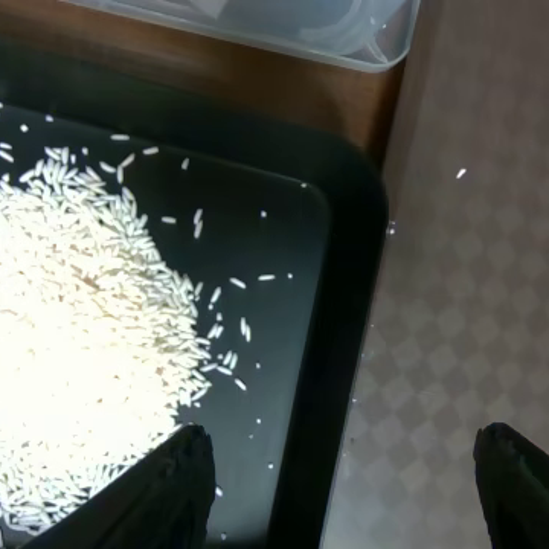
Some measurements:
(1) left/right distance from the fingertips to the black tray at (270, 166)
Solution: The left/right displacement of the black tray relative to the tool tip is 2.7 cm to the left.
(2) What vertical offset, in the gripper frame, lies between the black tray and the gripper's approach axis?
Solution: In the wrist view, the vertical jog that puts the tool tip in line with the black tray is 2.4 cm up.
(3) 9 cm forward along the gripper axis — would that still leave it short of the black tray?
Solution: Yep
